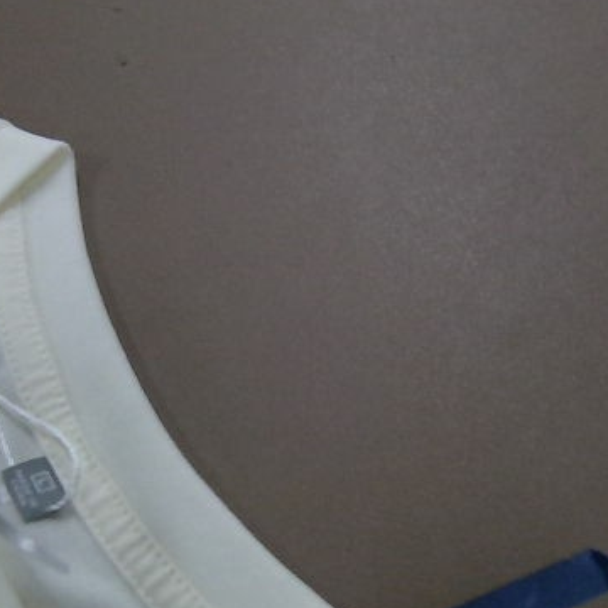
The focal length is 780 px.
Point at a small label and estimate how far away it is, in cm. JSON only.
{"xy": [34, 485], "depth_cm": 19.6}
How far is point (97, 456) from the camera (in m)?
0.196
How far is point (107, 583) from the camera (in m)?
0.185
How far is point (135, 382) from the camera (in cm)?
20.1
